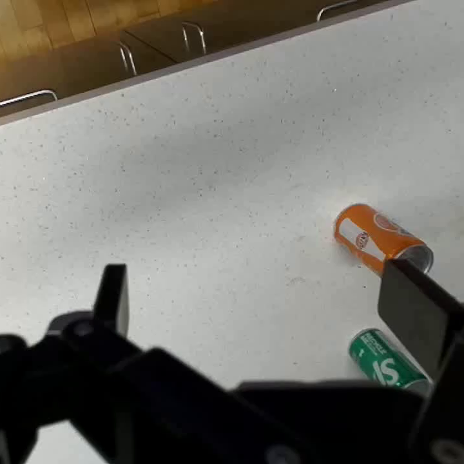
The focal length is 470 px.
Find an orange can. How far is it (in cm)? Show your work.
Location: (377, 240)
Edge pixels: (367, 266), (396, 224)
Span in the image = sqrt((396 - 367)**2 + (266 - 224)**2) = 51 px
Real span ~ 5.5 cm
Distance from the camera = focal length * real span / span in the image = 470 * 5.5 / 51 = 50.7 cm
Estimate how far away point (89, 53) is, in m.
0.993
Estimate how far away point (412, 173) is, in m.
0.564
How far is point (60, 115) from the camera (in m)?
0.443
